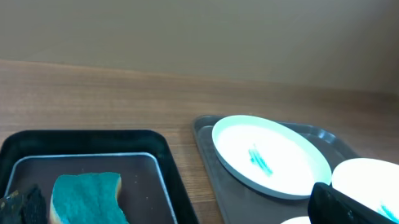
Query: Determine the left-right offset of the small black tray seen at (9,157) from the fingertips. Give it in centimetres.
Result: left: 18.7
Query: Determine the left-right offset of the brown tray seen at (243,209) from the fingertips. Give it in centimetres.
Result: right: 8.2
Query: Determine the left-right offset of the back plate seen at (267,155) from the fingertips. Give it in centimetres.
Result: right: 14.7
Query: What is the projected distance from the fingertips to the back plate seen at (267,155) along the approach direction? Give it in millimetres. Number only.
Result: 279
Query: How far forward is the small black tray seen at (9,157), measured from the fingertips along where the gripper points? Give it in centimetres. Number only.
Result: 16.5
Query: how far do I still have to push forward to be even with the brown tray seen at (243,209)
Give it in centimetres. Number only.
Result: 16.5
